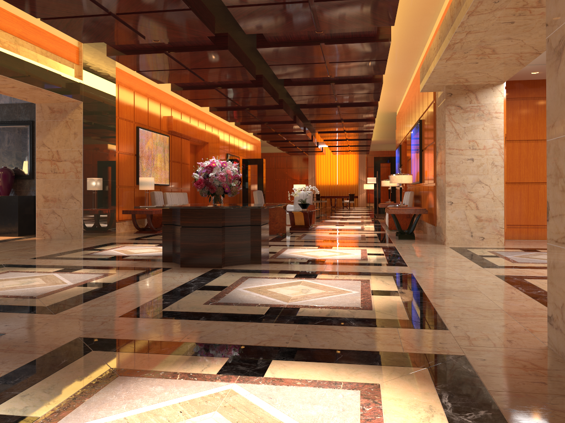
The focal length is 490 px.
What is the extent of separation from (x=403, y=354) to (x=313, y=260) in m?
3.79

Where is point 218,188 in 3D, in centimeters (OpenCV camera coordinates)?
(-83, -4, 633)

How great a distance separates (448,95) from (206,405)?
24.5 ft

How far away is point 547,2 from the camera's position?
2.83 meters

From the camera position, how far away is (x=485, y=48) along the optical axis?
623 cm

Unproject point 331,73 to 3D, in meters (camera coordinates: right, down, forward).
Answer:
(0.98, -2.39, 9.83)

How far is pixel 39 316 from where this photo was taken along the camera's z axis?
3564 millimetres

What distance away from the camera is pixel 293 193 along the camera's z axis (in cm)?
1230

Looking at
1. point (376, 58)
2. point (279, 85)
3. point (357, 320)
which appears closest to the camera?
point (357, 320)

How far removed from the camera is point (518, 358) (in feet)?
8.59

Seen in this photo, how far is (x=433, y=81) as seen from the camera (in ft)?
26.4

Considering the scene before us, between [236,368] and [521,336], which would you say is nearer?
[236,368]

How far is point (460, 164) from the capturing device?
8.31m

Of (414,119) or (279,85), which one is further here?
(279,85)

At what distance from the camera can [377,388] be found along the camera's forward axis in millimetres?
2226

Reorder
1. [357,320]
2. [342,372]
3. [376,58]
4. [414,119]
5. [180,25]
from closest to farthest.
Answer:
[342,372] < [357,320] < [180,25] < [376,58] < [414,119]

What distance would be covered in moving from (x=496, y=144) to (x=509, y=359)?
633 centimetres

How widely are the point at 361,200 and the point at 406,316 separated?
96.9 ft

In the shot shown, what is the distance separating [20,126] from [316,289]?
9.40m

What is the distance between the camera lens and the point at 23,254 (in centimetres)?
722

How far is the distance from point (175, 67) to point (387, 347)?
7631 mm

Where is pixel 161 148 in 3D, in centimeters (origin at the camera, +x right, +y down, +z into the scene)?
(-336, -120, 1358)

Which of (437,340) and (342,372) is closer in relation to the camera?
(342,372)
